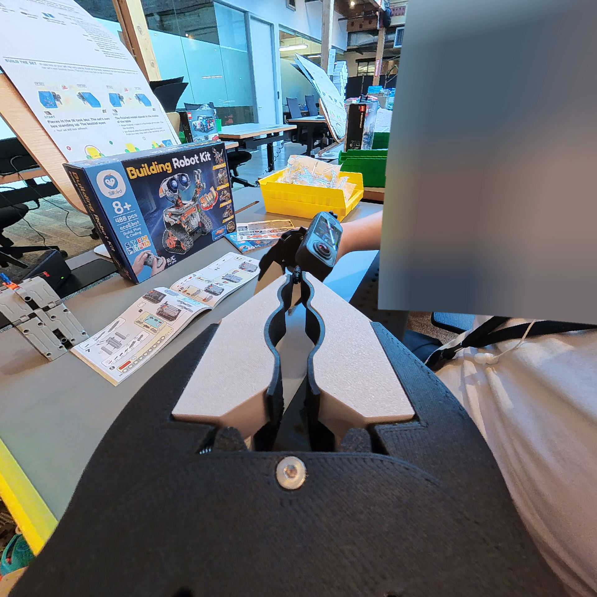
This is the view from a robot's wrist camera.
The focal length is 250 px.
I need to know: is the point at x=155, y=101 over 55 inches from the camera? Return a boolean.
false

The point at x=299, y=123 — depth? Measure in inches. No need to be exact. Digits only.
168

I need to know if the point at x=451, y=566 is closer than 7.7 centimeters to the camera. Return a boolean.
true

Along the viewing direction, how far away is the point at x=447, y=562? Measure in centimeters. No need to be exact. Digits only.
4

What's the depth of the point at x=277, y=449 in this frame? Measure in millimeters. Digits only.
259

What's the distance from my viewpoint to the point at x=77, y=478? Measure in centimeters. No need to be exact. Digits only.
26

